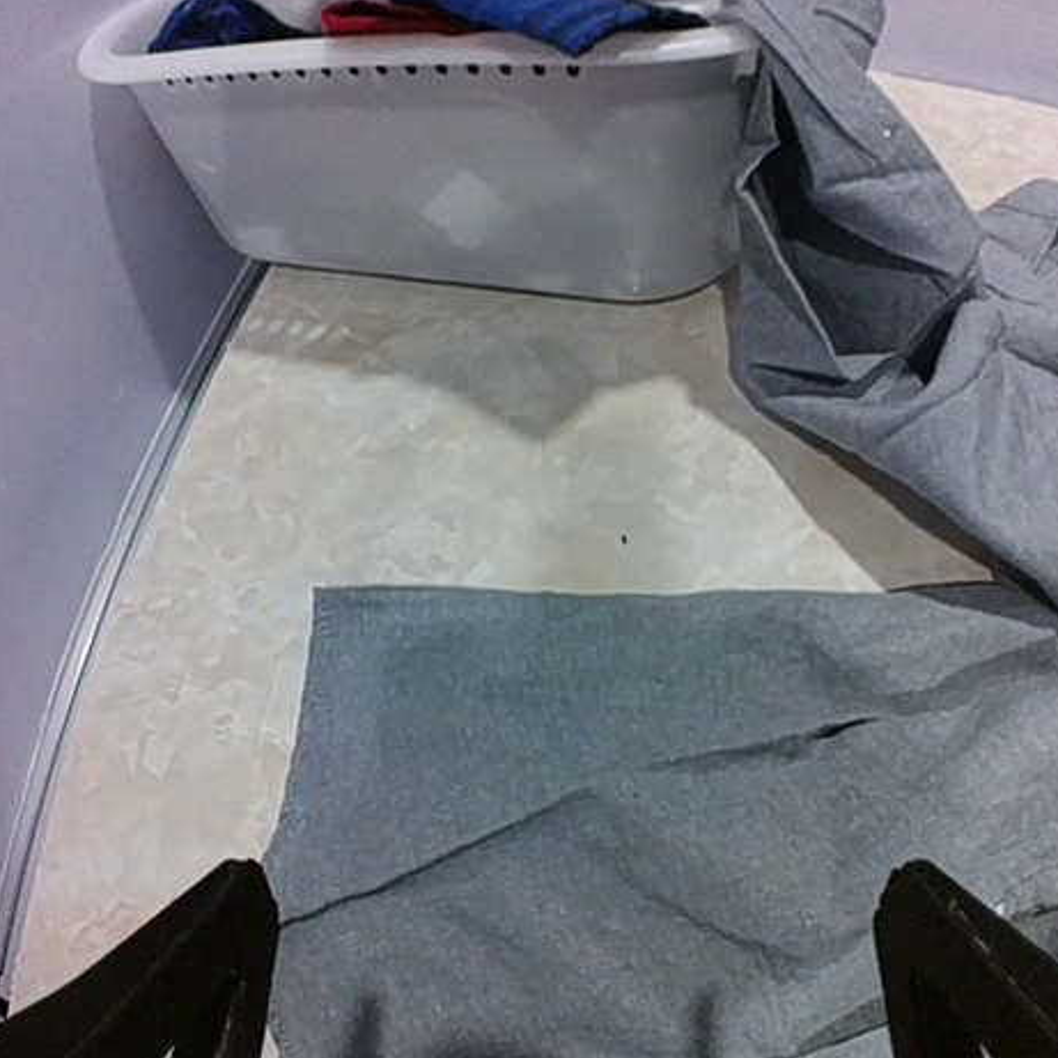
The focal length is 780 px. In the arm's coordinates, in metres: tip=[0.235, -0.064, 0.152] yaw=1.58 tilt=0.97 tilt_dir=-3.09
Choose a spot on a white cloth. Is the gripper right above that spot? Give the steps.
White cloth: pixel (299, 10)
Spot straight below the gripper: (600, 925)
Offset right in the picture: about -0.100 m
Offset up in the picture: about 0.274 m
Picture right, in the arm's axes = (cos(yaw), sin(yaw)) = (cos(1.58), sin(1.58)) = (-0.009, 1.000)
Picture up, in the arm's axes = (-sin(yaw), cos(yaw)) = (-1.000, -0.009)
Move = offset right * picture right + offset up * picture up = -0.100 * (-0.009, 1.000) + 0.274 * (-1.000, -0.009) = (-0.273, -0.102) m
Goal = tip + move = (0.235, -0.064) + (-0.273, -0.102) = (-0.038, -0.166) m
Distance to move = sqrt((-0.273)^2 + (-0.102)^2) = 0.291 m
Lined up (within 0.02 m)? 0.291 >= 0.02, so no
